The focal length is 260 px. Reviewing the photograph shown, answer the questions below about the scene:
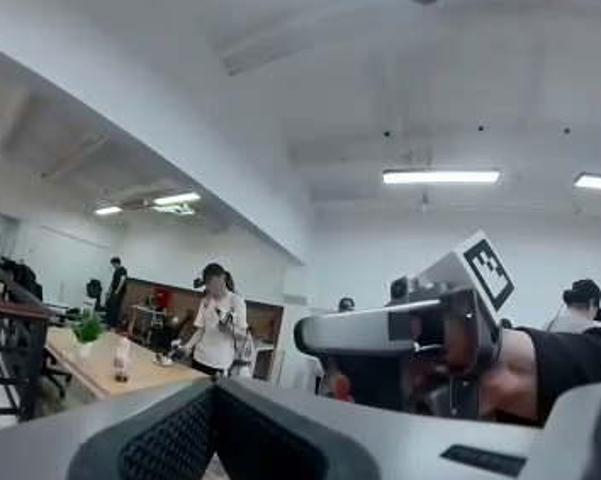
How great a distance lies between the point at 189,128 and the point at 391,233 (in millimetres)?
3248

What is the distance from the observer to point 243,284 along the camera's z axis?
4634 mm

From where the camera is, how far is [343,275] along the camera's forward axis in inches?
160.50

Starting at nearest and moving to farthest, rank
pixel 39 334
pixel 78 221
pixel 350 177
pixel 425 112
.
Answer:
pixel 39 334 → pixel 425 112 → pixel 350 177 → pixel 78 221

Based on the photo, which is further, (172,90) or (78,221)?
(78,221)

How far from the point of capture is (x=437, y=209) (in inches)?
154.48

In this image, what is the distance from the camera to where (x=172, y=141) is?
5.268 ft

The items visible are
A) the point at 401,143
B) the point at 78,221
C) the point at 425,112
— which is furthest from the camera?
the point at 78,221

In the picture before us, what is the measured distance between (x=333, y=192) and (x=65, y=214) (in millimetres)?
5994

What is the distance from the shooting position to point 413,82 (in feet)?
7.719

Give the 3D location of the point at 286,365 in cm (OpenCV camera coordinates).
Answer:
(-15.3, 200.9, 390.4)

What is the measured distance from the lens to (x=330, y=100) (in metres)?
2.684

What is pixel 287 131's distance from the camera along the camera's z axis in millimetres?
3164

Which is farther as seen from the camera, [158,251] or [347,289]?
[158,251]

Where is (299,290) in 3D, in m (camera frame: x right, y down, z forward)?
(0.002, 0.802, 4.085)

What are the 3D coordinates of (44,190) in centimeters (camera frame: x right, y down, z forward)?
(-578.4, -130.2, 399.2)

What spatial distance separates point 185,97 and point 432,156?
116.14 inches

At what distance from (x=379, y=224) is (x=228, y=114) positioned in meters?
2.813

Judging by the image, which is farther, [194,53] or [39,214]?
[39,214]

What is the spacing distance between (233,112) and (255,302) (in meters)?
3.238

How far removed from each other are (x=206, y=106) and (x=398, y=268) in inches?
129.48

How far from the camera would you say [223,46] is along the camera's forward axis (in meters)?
2.069

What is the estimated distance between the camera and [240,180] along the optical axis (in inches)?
95.27
